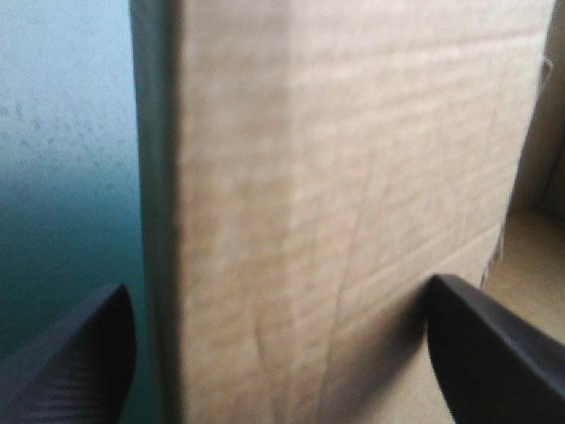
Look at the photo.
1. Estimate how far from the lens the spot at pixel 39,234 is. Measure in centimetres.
26.8 cm.
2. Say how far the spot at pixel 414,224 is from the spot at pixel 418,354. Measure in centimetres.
4.1 cm.
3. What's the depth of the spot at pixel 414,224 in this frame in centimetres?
10.5 cm.
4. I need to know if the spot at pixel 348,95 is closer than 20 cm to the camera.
Yes.
